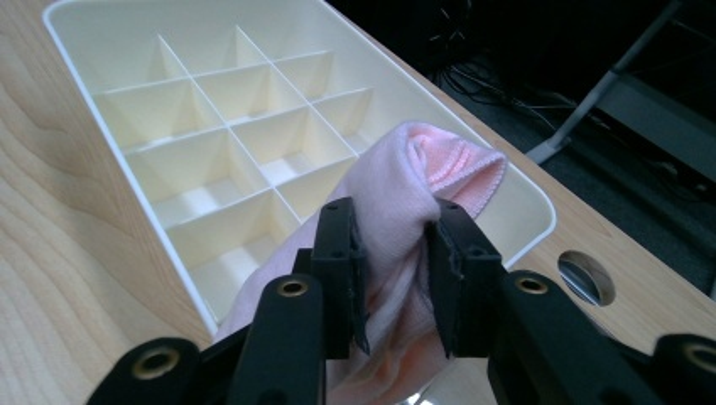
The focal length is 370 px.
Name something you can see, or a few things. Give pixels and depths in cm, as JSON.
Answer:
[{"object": "pink cloth", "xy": [406, 194], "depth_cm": 8.6}]

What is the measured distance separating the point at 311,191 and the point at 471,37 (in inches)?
70.77

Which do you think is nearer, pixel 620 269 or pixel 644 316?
pixel 644 316

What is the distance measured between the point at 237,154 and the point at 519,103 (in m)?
1.77

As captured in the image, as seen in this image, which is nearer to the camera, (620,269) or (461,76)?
(620,269)

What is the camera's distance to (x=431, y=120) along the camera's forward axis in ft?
0.88

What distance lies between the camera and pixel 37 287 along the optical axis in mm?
197

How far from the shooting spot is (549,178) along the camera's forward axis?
366 mm

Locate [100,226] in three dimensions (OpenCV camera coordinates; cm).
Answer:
(-16.0, 1.5, 22.6)

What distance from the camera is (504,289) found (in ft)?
0.22

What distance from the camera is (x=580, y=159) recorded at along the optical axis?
1.60 meters

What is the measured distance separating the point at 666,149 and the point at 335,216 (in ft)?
5.41

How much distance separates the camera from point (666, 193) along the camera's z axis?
1.59 meters

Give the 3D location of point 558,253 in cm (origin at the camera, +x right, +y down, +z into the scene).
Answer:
(16.7, 4.3, 30.4)

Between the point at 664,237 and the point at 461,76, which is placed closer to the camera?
the point at 664,237

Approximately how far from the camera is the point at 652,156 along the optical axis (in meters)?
1.64

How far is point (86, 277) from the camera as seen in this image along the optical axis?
0.21m

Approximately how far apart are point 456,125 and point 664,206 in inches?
69.28
